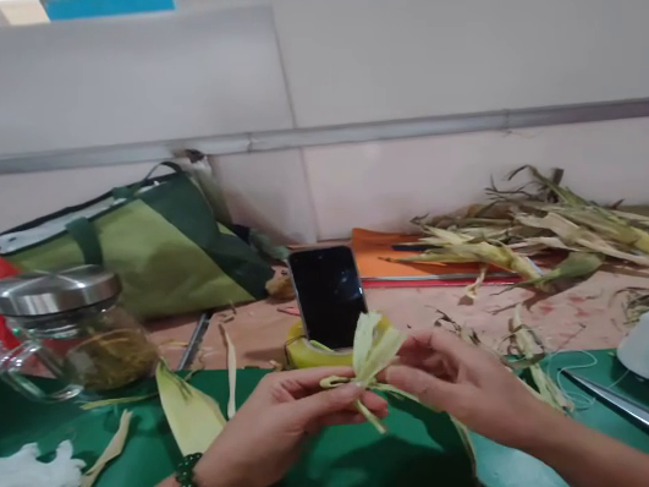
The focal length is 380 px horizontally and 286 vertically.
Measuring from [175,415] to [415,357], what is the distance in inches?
9.67

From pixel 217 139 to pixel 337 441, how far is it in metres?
0.561

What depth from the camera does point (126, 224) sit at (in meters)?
0.469

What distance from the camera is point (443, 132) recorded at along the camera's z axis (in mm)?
626

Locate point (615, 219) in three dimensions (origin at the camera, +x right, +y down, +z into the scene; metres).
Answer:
(0.475, -0.049, 0.609)

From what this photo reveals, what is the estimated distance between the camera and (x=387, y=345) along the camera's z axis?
252mm

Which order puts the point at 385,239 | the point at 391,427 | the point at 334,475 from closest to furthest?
the point at 334,475 < the point at 391,427 < the point at 385,239

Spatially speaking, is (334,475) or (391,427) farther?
(391,427)

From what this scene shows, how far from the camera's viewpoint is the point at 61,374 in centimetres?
39.8

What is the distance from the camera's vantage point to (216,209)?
2.289ft

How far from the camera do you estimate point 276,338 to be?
18.84 inches

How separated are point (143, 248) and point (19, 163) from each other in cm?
36.3

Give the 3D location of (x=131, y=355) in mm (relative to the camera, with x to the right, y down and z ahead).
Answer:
(-226, 175, 437)

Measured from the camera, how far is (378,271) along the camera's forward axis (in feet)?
2.056

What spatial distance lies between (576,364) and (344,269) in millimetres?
288

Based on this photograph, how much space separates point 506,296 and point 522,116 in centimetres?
37.1

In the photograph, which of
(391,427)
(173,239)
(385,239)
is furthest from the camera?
(385,239)

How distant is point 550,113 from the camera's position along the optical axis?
61.0 centimetres

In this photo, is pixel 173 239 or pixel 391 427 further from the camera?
pixel 173 239

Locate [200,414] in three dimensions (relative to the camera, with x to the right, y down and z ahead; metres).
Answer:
(-0.120, 0.219, 0.348)

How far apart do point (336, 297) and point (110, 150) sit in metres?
0.489

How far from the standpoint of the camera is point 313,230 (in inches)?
29.78
